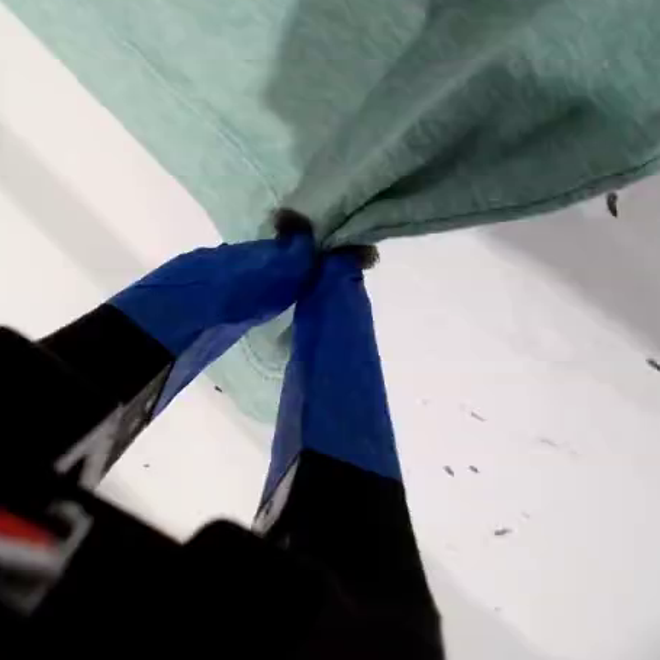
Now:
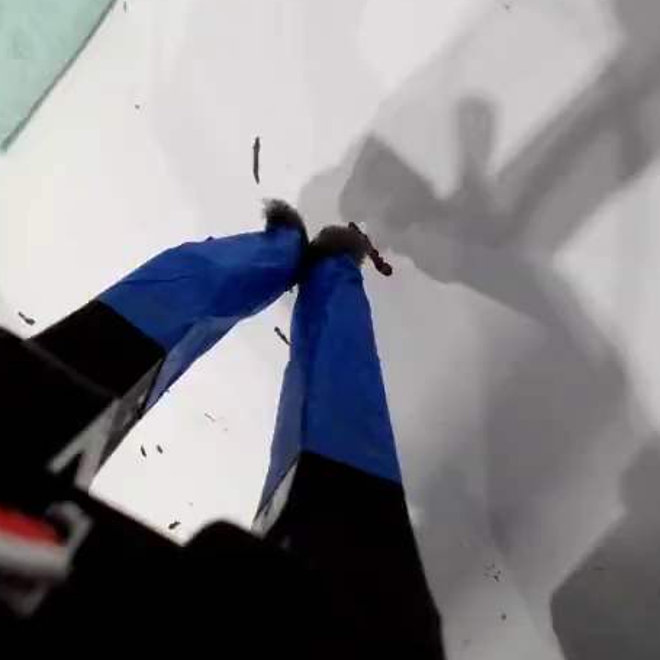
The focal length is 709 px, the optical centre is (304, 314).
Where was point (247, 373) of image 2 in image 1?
[604, 412]
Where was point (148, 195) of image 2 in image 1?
[452, 253]
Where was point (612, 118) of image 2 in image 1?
out of view
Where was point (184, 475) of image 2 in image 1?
[513, 505]
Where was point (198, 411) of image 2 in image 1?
[531, 449]
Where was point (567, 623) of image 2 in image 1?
out of view
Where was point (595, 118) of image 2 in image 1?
out of view
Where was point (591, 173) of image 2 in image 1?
out of view
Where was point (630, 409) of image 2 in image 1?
out of view
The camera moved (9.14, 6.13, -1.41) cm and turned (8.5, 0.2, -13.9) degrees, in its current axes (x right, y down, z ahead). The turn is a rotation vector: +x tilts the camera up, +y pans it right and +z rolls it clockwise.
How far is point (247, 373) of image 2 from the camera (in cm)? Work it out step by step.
Same point in image 1: (604, 412)
Lens distortion: small
With the camera's turn undone = (604, 412) rotated by (-8.5, -0.2, 13.9) degrees = (566, 594)
Disparity in x = 566 - 247 = 319 px
Pixels from centre = 566 - 304 = 262 px
Depth = (focal length * move right - pixels from centre * move ahead) / disparity = (709 * 9.14 - 262 * (-1.41)) / 319 = (6480.26 - (-369.42)) / 319 = 6849.68 / 319 = 21.5 cm
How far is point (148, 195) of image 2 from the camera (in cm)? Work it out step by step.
Same point in image 1: (452, 253)
Lens distortion: small
With the camera's turn undone = (452, 253) rotated by (-8.5, -0.2, 13.9) degrees = (447, 394)
Disparity in x = 447 - 148 = 299 px
Pixels from centre = 447 - 304 = 143 px
Depth = (focal length * move right - pixels from centre * move ahead) / disparity = (709 * 9.14 - 143 * (-1.41)) / 299 = (6480.26 - (-201.63)) / 299 = 6681.89 / 299 = 22.3 cm
